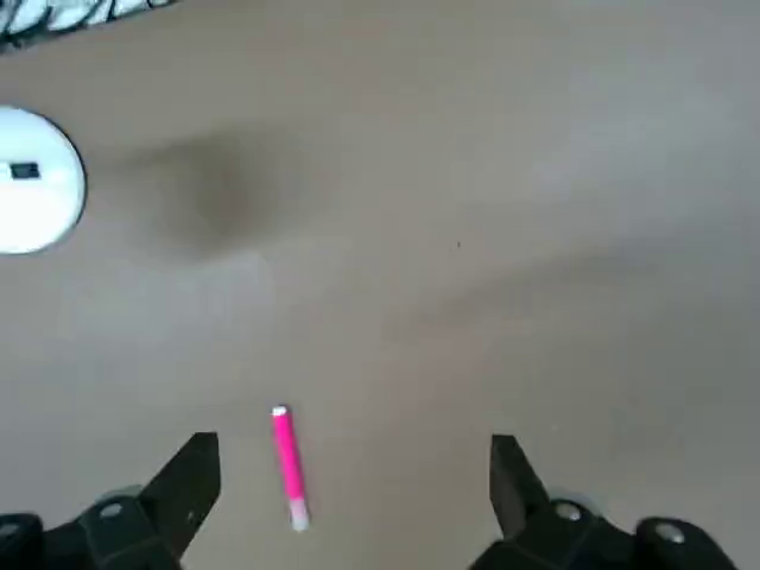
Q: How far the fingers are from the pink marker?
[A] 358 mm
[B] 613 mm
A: [A] 358 mm
